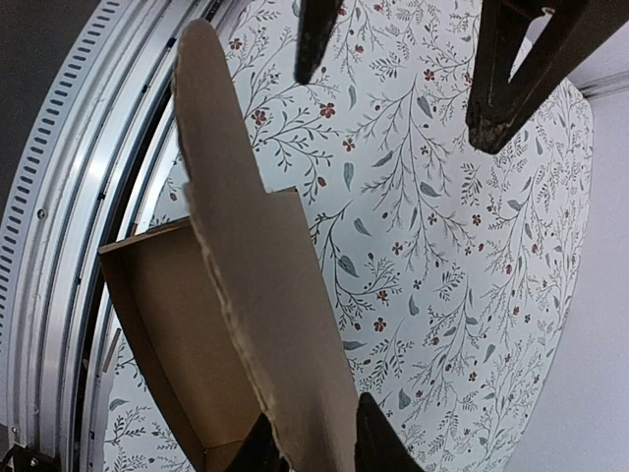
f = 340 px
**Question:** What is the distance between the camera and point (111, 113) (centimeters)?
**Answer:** ~28.8 centimeters.

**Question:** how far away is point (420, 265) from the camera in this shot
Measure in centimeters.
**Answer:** ~39.9 centimeters.

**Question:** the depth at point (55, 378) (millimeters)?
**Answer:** ~271 millimeters.

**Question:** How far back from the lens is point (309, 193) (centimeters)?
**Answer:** ~35.5 centimeters.

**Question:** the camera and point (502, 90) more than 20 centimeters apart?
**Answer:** No.

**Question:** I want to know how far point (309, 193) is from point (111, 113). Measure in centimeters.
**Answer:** ~23.0 centimeters.

